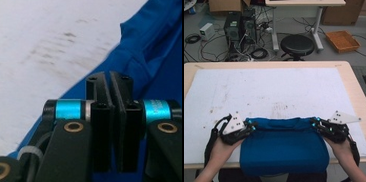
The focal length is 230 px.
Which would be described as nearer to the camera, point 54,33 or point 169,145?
point 169,145

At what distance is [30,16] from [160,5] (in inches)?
7.95

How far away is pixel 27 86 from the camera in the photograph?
0.24 meters

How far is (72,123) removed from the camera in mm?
75

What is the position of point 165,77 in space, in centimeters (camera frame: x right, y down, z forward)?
(7.2, -1.3, 22.2)

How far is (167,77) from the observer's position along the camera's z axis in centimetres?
22.2

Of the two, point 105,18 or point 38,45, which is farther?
point 105,18

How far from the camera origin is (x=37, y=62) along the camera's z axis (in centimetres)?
26.3

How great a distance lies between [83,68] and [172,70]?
91 millimetres

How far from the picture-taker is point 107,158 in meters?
0.09

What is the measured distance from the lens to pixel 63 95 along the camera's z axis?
22.1 cm

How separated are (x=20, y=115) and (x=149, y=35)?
14.0 cm

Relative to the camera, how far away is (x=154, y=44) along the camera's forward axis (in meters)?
0.21

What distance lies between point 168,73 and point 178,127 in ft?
0.53

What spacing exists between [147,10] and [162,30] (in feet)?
0.07

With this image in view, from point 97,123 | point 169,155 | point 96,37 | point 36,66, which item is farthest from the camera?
point 96,37

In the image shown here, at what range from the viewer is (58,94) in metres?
0.23

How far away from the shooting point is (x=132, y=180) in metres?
0.16

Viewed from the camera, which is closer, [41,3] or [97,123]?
[97,123]

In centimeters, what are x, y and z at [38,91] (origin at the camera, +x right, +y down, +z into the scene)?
(-5.4, 0.0, 23.3)

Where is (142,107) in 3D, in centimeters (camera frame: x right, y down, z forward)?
(1.9, 0.6, 8.4)

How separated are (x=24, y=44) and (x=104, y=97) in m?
0.23

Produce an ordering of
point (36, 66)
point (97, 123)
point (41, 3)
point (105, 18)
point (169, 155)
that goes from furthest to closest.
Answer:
point (41, 3)
point (105, 18)
point (36, 66)
point (97, 123)
point (169, 155)
